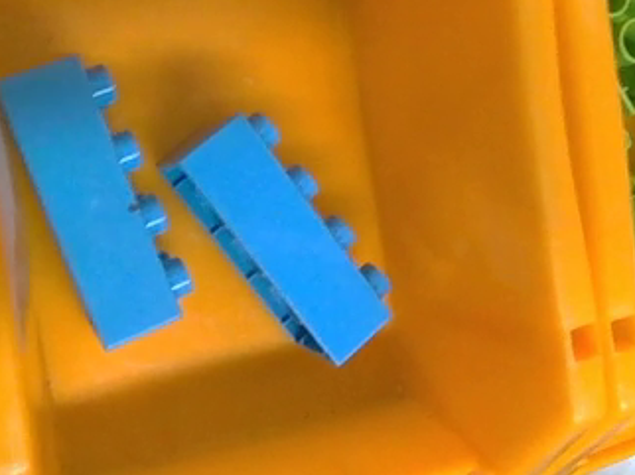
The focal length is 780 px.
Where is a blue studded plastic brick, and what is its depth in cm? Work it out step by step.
Position in the image: (105, 225)
Endpoints: (45, 66), (151, 330)
Size in pixels = √((151 − 45)² + (330 − 66)²) = 284 px
Actual size ≈ 6.2 cm
Distance from the camera = focal length × actual size / size in pixels = 780 × 6.2 / 284 = 17.0 cm
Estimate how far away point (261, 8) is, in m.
0.212
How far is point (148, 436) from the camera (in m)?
0.208
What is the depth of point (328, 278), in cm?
18.7
